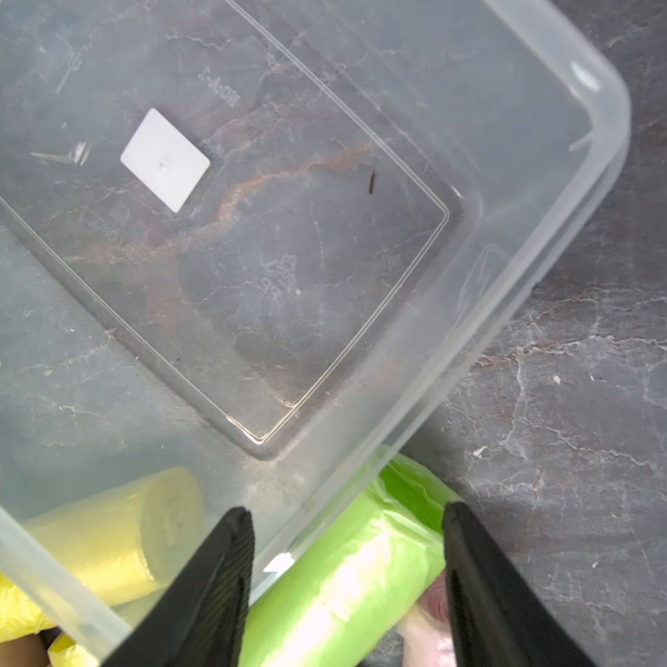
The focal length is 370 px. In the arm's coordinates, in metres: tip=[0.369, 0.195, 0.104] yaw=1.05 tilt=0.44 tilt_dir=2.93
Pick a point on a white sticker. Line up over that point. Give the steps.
White sticker: pixel (165, 161)
Going straight down, the gripper lands at: (374, 423)
Error right in the picture ≈ -0.107 m
Error up in the picture ≈ 0.122 m
Picture right, in the arm's axes = (cos(yaw), sin(yaw)) = (cos(1.05), sin(1.05)) = (0.498, 0.867)
Picture up, in the arm's axes = (-sin(yaw), cos(yaw)) = (-0.867, 0.498)
Move = error right × picture right + error up × picture up = -0.107 × (0.498, 0.867) + 0.122 × (-0.867, 0.498) = (-0.159, -0.032) m
Target = tip + move = (0.369, 0.195) + (-0.159, -0.032) = (0.210, 0.163) m
Distance to move = √((-0.159)² + (-0.032)²) = 0.162 m
Lined up before moving (within 0.02 m)? 0.162 ≥ 0.02, so no
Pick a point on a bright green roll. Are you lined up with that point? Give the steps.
Bright green roll: pixel (347, 590)
Going straight down, the gripper lands at: (374, 423)
Error right in the picture ≈ -0.007 m
Error up in the picture ≈ -0.056 m
Picture right, in the arm's axes = (cos(yaw), sin(yaw)) = (cos(1.05), sin(1.05)) = (0.498, 0.867)
Picture up, in the arm's axes = (-sin(yaw), cos(yaw)) = (-0.867, 0.498)
Move = error right × picture right + error up × picture up = -0.007 × (0.498, 0.867) + (-0.056) × (-0.867, 0.498) = (0.045, -0.034) m
Target = tip + move = (0.369, 0.195) + (0.045, -0.034) = (0.414, 0.161) m
Distance to move = √(0.045² + (-0.034)²) = 0.056 m
Lined up (within 0.02 m)? 0.056 ≥ 0.02, so no
